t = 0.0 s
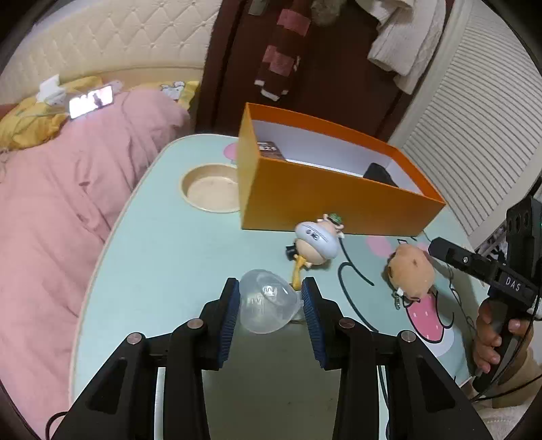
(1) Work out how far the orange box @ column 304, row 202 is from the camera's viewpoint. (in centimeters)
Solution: Around 15 cm
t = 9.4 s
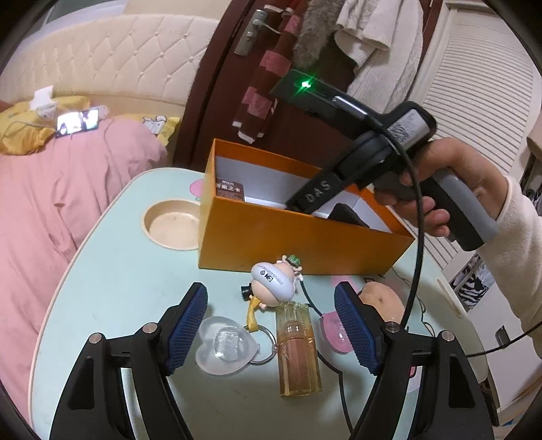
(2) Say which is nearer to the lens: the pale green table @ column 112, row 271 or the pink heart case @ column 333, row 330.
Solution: The pale green table
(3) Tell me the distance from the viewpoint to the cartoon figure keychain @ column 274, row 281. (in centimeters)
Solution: Around 13 cm
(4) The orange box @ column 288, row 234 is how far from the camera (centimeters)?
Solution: Around 15 cm
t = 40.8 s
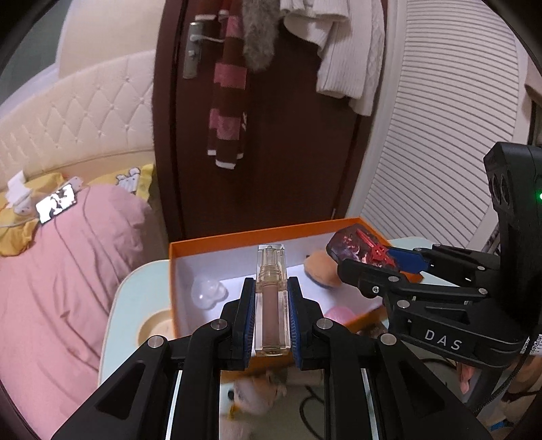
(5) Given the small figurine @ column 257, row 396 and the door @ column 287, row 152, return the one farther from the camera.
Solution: The door
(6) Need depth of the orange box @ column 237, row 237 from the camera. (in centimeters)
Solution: Around 21 cm
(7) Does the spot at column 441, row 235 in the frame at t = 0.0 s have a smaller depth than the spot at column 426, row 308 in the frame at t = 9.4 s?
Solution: No
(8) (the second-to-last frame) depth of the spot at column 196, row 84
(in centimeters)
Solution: Around 53 cm
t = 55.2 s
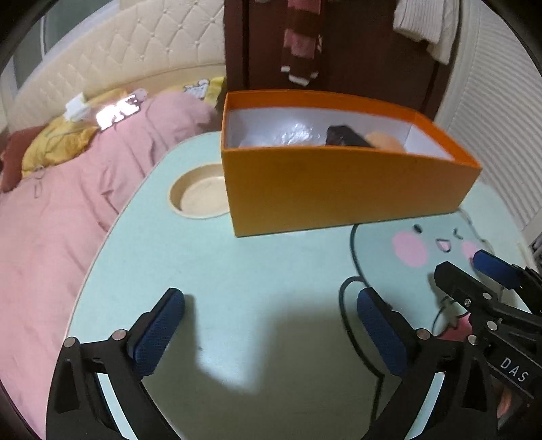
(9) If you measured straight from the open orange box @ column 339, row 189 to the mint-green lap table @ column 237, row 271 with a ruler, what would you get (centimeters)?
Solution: Around 8 cm
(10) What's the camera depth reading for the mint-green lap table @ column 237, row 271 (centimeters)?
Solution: Around 13 cm
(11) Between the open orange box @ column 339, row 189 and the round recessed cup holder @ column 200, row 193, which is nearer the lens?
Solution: The open orange box
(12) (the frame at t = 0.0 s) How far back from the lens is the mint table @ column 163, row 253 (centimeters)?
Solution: Around 13 cm
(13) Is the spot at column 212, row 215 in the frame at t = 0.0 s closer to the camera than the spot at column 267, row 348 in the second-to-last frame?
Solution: No
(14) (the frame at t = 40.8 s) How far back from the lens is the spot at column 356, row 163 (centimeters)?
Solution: Around 79 cm
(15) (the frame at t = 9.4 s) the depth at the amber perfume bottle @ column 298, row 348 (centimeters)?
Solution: Around 11 cm
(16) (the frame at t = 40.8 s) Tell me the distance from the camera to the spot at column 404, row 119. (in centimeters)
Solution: Around 56 cm
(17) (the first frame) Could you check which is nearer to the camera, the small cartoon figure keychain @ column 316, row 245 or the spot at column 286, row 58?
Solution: The small cartoon figure keychain @ column 316, row 245
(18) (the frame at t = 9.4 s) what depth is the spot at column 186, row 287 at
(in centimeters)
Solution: Around 14 cm
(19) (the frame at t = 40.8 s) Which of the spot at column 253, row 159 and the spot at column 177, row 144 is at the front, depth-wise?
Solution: The spot at column 177, row 144
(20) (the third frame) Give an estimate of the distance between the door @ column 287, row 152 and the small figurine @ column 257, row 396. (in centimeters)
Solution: Around 71 cm
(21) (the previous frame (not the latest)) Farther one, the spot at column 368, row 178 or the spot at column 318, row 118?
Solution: The spot at column 368, row 178
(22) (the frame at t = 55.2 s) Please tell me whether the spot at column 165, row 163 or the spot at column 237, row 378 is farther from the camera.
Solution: The spot at column 165, row 163
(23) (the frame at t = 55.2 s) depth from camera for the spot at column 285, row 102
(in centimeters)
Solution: Around 17 cm
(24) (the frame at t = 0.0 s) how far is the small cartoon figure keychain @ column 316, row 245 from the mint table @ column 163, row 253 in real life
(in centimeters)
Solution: Around 11 cm
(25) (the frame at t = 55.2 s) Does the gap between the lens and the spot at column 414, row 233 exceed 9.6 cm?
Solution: Yes
